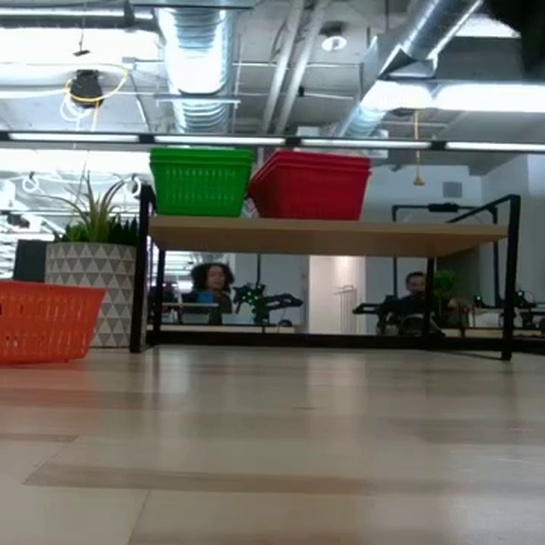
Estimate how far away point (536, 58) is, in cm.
40.7
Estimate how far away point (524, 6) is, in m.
0.418
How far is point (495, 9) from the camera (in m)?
0.481
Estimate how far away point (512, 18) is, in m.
0.423
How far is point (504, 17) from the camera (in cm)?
48.8
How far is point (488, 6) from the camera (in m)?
0.477
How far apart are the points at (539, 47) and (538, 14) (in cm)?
2.6
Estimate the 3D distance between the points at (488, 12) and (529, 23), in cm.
8.6
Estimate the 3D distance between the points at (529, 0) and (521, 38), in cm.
3.1
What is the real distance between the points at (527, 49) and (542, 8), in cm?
3.0
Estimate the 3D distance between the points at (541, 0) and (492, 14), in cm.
9.8
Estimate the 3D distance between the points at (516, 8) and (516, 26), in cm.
1.5
